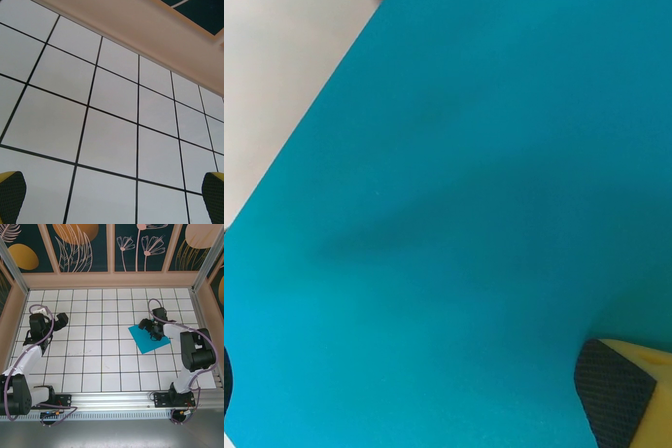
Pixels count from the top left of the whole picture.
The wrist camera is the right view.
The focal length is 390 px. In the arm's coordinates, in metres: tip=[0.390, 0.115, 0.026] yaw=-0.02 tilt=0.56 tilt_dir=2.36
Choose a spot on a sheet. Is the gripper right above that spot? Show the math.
Sheet: pixel (455, 178)
Going straight down, the gripper lands at: (428, 338)
Error right in the picture ~ 0.009 m
Error up in the picture ~ 0.044 m
Picture right, in the arm's axes = (cos(yaw), sin(yaw)) = (cos(-0.02), sin(-0.02)) = (1.000, -0.020)
Picture up, in the arm's axes = (-sin(yaw), cos(yaw)) = (0.020, 1.000)
Move = error right * picture right + error up * picture up = 0.009 * (1.000, -0.020) + 0.044 * (0.020, 1.000) = (0.010, 0.044) m
Goal = tip + move = (0.390, 0.115) + (0.010, 0.044) = (0.400, 0.159) m
Length of the move = sqrt(0.010**2 + 0.044**2) = 0.045 m
Lined up (within 0.02 m)? 0.045 >= 0.02, so no
